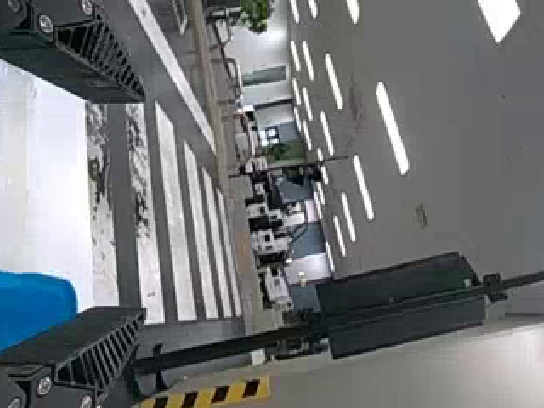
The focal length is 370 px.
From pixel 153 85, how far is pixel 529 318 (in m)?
3.87

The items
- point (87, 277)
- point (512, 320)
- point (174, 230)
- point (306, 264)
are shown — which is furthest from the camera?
point (306, 264)

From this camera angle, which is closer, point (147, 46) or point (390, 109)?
point (147, 46)

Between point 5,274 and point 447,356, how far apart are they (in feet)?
7.66

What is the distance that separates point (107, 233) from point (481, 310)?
2.08 metres

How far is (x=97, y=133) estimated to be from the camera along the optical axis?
2415 millimetres

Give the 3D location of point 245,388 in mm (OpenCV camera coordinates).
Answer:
(-158, 1108, 2215)

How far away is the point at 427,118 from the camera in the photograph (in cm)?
371.4

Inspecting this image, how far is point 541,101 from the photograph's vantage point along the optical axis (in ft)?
7.05

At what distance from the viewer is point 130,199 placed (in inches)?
106.73

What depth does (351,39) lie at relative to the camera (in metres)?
5.86

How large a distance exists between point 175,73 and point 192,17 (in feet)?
9.89

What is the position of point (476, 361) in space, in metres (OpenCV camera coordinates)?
(1.188, 0.914, 2.105)

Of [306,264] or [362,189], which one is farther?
[306,264]

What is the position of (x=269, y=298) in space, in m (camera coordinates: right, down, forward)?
(-0.061, 2.306, 9.031)

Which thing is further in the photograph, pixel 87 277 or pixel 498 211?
pixel 498 211

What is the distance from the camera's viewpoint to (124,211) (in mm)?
2586

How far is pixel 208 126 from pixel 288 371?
5.28 m

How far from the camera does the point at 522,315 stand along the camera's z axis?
8.648ft

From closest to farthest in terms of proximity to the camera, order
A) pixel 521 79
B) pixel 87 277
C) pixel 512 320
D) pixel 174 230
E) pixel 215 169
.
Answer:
pixel 87 277, pixel 521 79, pixel 512 320, pixel 174 230, pixel 215 169

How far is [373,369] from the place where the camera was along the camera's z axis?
2.16 meters

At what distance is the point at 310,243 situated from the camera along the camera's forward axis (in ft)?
38.54

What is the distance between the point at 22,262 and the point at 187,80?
5.75 m
